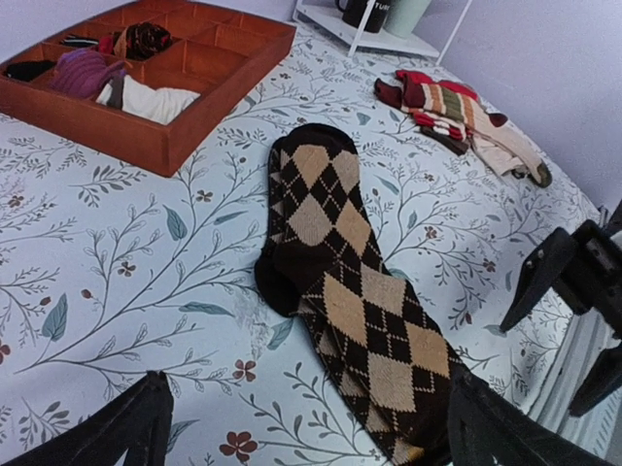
Judging from the image, how far is the surface at 307,268 from the surface at 244,370? I need it in centimetres. Reply in plain English. Somewhere around 7.6 centimetres.
the surface at 284,222 further than 20 centimetres from cam Yes.
Checking: how far is the surface at 542,398 from the surface at 401,267? I need it in centimetres. Reply in plain English. Roughly 18.4 centimetres.
Depth estimate for the surface at 133,233, please. I need it in centimetres. Reply in plain English. About 21.8 centimetres from the camera.
Could you work out the distance between the surface at 133,233 and the surface at 39,237? I need it in centimetres. Reply in plain English. I'd say 7.8 centimetres.
